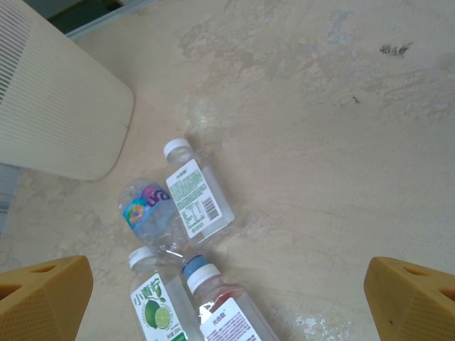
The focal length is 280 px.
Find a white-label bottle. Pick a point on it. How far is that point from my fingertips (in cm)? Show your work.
Where the fingertips would meet: pixel (227, 269), depth: about 9.4 cm
White-label bottle: pixel (197, 197), depth: about 35.6 cm
Ahead = object depth - fingertip depth = 35.6 - 9.4 = 26.2 cm
Right of the fingertips: about -3.7 cm
Down from the fingertips: about 0.2 cm
Distance = sqrt(ahead^2 + right^2 + down^2) = sqrt(26.2^2 + (-3.7)^2 + 0.2^2) = 26.5 cm
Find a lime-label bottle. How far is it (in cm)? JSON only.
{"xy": [155, 307], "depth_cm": 33.7}
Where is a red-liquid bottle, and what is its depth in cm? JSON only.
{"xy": [226, 314], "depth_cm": 29.3}
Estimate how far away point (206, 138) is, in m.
0.429
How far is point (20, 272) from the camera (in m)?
0.078
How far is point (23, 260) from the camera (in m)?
0.564
